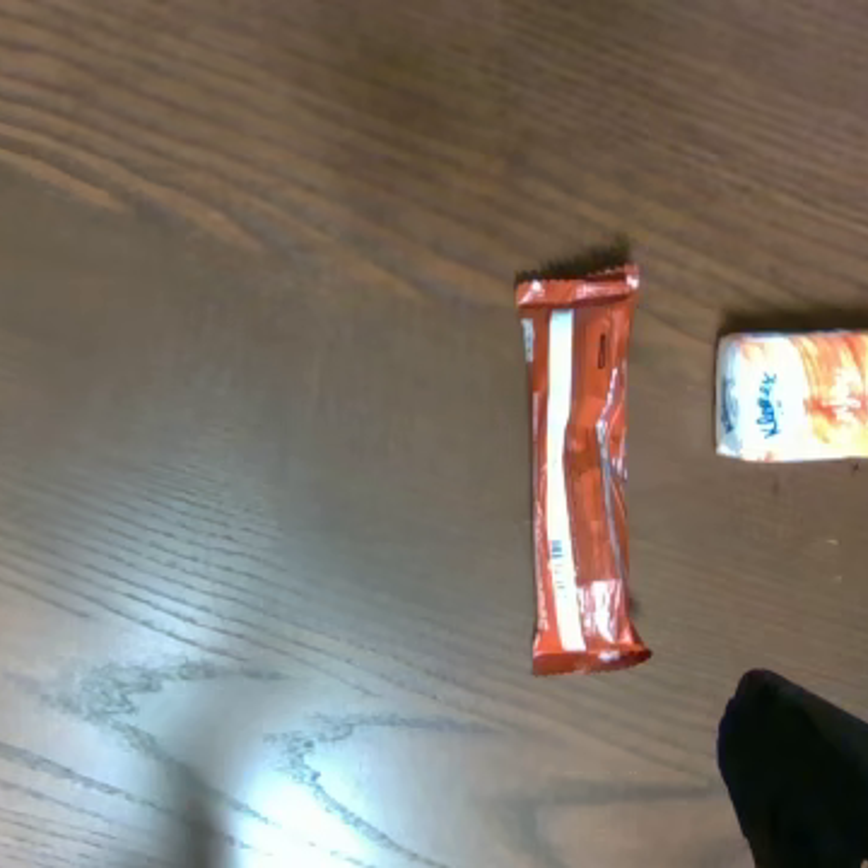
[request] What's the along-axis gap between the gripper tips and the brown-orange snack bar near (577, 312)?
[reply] Roughly 26.1 cm.
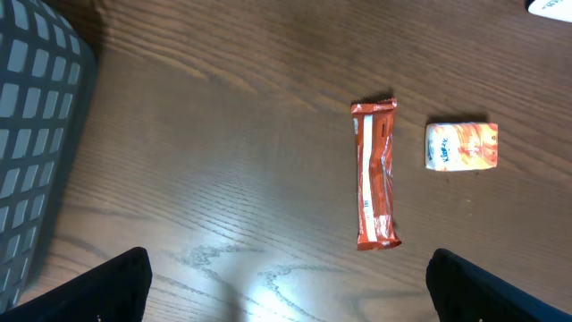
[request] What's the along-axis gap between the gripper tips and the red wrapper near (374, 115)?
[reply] Roughly 26.1 cm.
